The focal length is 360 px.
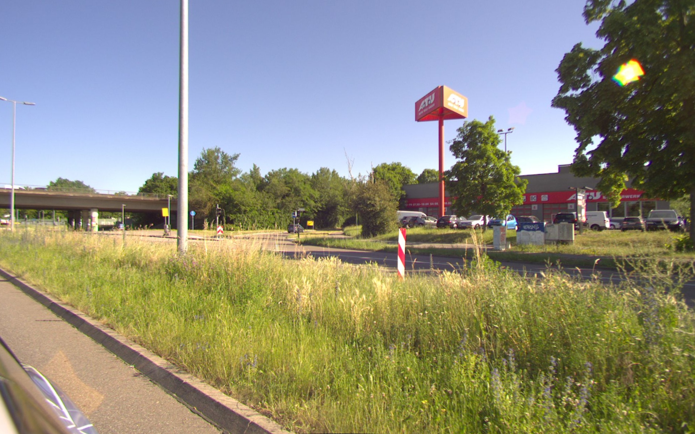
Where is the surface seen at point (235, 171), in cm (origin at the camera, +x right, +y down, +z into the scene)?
(-2286, -925, 7718)

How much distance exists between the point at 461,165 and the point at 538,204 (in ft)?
102

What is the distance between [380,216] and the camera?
3538 centimetres

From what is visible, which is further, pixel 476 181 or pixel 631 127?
pixel 476 181

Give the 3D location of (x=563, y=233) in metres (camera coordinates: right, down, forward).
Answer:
(13.65, 1.08, 22.28)

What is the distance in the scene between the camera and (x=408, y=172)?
77.9 metres

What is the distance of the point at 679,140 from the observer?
52.6 ft

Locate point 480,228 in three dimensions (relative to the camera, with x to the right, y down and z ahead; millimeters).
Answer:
(12559, 1130, 32724)

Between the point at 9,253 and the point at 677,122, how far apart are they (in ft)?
95.0

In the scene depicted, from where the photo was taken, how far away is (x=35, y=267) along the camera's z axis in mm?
9488

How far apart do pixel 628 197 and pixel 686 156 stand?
115ft

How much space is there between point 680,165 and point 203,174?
69.5 meters

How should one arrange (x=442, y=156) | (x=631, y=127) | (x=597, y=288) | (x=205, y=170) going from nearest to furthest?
(x=597, y=288) → (x=631, y=127) → (x=442, y=156) → (x=205, y=170)

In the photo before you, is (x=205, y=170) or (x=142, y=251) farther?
(x=205, y=170)

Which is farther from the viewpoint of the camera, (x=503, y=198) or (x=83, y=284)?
(x=503, y=198)

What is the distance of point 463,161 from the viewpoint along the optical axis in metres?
29.2

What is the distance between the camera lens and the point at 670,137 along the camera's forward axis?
642 inches

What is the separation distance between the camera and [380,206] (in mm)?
35607

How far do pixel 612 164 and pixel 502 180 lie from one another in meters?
7.67

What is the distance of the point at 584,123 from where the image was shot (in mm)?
17371

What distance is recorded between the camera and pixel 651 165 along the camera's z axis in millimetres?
18879

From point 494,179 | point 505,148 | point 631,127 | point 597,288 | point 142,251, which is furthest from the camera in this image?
point 505,148

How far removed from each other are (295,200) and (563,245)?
207 ft
